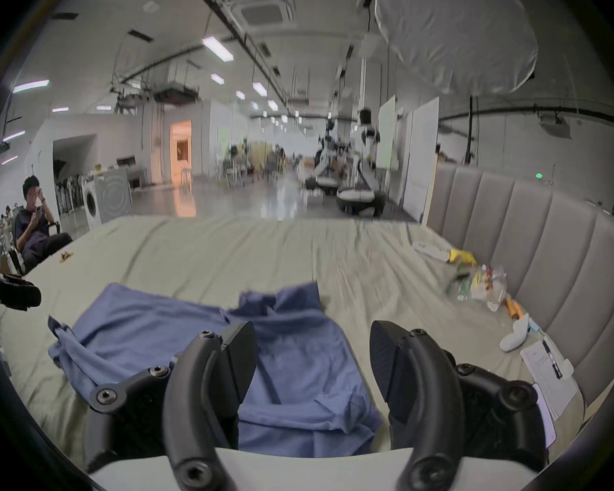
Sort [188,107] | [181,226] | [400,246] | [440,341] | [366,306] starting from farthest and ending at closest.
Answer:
[188,107]
[181,226]
[400,246]
[366,306]
[440,341]

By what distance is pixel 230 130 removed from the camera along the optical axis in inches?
234.22

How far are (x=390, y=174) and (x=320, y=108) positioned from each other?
181.15 inches

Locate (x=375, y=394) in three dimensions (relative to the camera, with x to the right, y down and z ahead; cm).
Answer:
(10.0, 22.2, 22.4)

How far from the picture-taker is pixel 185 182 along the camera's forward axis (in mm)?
5667

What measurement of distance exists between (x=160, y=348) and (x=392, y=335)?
377mm

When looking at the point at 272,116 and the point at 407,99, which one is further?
the point at 272,116

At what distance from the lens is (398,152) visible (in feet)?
10.750

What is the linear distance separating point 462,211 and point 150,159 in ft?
27.679

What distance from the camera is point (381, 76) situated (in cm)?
414.9

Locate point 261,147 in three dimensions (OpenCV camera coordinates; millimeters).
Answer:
(-1618, -3402, 6160)

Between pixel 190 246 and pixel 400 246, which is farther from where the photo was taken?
pixel 400 246

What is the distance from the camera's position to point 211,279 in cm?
46.2

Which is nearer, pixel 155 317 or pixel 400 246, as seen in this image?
pixel 155 317

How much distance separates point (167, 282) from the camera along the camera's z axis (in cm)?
42.5

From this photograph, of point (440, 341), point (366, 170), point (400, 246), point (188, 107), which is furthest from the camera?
point (188, 107)

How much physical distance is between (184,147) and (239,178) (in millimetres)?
2988

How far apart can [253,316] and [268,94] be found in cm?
814.2

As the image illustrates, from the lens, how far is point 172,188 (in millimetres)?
5038

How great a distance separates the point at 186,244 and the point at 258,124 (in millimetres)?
7285

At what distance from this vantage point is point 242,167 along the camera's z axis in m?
5.640

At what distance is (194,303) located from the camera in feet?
1.209

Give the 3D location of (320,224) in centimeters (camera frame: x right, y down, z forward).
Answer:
(6.0, -9.6, 87.7)
